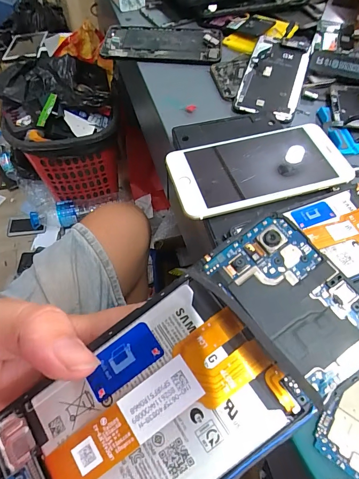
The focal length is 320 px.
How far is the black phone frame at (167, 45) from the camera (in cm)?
41.8
